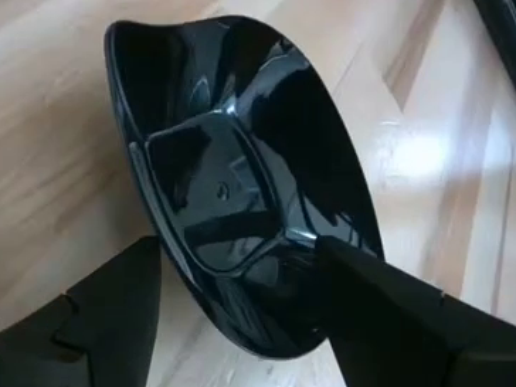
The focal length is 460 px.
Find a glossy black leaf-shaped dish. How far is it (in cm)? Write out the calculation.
Pixel: (203, 124)
Edges: (187, 23), (317, 344)
Size in pixels = √((317 − 187)² + (344 − 23)²) = 346 px
Real size ≈ 8.8 cm
Depth = focal length × real size ÷ size in pixels = 460 × 8.8 ÷ 346 = 11.7 cm
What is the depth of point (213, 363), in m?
0.128
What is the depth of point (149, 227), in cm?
12.4
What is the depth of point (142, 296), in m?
0.084
